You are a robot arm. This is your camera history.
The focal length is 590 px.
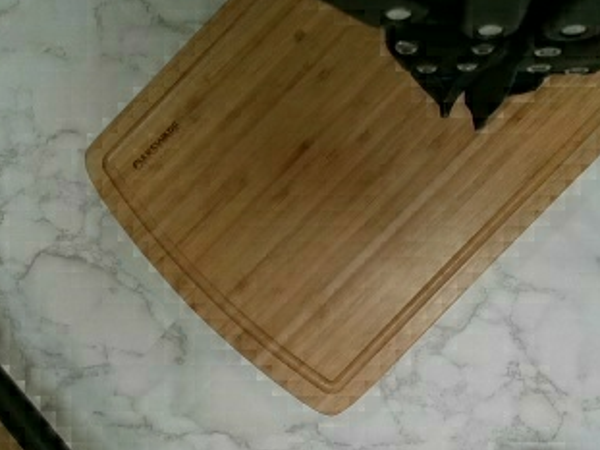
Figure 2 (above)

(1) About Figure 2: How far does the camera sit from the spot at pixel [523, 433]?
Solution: 45.9 centimetres.
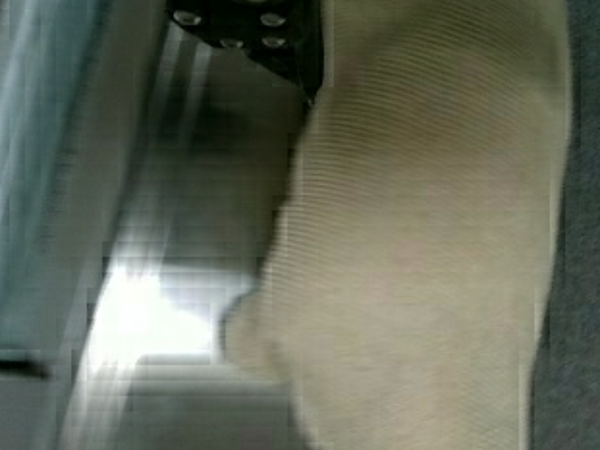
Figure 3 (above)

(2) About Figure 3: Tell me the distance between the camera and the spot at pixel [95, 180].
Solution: 19.8 centimetres.
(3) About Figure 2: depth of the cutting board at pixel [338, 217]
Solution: 47.7 centimetres.
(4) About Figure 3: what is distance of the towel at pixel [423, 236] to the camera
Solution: 17.5 centimetres.
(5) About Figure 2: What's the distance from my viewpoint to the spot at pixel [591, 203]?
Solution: 45.8 centimetres.
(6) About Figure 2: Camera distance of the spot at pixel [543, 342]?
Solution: 46.0 centimetres.
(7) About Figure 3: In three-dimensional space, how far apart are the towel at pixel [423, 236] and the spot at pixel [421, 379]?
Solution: 4.1 centimetres.
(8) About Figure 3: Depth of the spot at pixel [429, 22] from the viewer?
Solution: 18.9 centimetres.
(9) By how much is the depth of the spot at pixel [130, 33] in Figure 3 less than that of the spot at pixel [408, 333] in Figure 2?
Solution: 26.7 centimetres.
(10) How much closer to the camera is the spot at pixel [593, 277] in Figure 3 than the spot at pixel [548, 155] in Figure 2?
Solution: 9.3 centimetres.
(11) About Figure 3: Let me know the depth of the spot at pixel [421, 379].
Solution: 16.9 centimetres.
